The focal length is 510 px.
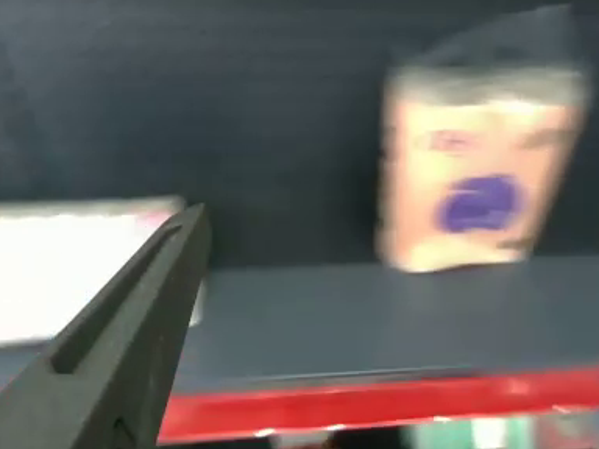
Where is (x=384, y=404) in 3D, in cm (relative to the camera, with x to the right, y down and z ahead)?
(7.2, 15.2, 42.7)

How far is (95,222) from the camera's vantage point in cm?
41.5

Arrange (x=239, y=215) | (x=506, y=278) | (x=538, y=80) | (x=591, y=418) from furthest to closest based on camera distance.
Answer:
(x=591, y=418)
(x=239, y=215)
(x=506, y=278)
(x=538, y=80)

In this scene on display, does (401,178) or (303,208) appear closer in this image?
(401,178)

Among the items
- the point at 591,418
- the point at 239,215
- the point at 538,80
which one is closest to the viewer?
the point at 538,80

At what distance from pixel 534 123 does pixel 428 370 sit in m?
0.224

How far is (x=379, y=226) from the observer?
0.569 m

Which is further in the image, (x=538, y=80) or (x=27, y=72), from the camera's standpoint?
(x=27, y=72)

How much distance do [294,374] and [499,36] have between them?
0.338 m

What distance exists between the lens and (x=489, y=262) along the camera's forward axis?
0.517m

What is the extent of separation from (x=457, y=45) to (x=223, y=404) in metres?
0.356

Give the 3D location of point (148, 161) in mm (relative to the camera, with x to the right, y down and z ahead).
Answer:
(-176, -74, 648)

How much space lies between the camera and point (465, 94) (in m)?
0.402

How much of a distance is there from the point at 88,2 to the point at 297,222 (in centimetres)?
29.7

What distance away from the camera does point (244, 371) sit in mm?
434

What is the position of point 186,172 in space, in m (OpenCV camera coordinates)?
(-0.134, -0.062, 0.656)

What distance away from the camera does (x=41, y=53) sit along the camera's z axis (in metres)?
0.574

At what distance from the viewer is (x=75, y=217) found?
0.416m

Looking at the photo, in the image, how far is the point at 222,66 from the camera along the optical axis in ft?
1.899

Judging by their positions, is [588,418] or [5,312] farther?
[588,418]

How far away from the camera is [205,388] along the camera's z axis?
42.4 centimetres

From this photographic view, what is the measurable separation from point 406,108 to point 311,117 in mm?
212

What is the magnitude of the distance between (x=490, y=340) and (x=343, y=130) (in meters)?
0.301
